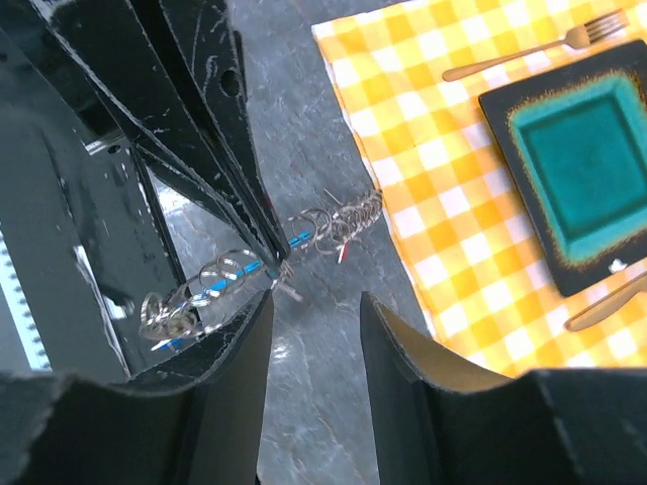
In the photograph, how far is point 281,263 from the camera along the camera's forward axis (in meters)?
0.182

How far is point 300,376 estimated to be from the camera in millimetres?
347

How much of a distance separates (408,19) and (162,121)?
1.120 feet

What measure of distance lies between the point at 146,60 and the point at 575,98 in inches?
16.94

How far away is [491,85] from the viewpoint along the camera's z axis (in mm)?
399

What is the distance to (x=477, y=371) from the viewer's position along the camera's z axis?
0.076 metres

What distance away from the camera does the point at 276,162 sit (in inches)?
14.20

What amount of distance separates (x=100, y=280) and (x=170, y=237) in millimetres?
65

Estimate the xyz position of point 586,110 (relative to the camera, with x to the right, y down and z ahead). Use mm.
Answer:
(274, -137, 404)

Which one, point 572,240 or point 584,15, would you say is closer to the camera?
point 572,240

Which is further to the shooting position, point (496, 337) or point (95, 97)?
point (496, 337)

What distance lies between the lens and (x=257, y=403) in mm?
112

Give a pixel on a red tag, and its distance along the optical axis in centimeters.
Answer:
(342, 254), 36.1 centimeters

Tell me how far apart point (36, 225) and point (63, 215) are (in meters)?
0.021

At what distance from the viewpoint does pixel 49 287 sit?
1.042ft

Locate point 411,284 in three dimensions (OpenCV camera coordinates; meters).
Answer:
(0.084, 0.038, 0.369)

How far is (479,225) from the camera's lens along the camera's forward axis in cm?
38.0

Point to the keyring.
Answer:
[334,224]

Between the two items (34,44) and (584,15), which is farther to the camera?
(584,15)
